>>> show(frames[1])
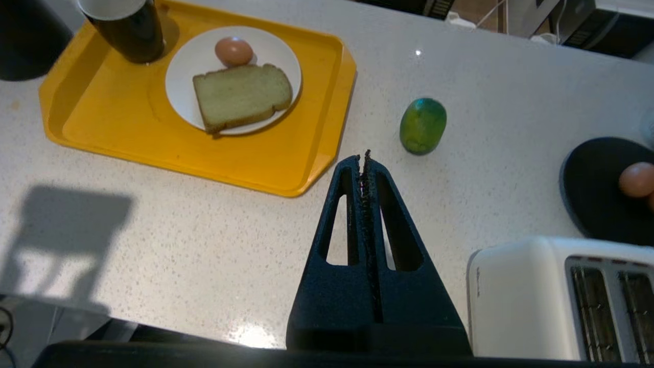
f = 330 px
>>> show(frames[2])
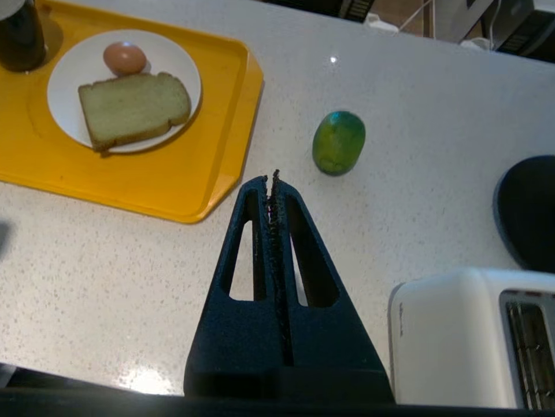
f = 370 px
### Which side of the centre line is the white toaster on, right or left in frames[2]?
Right

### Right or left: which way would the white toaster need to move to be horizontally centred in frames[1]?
Left

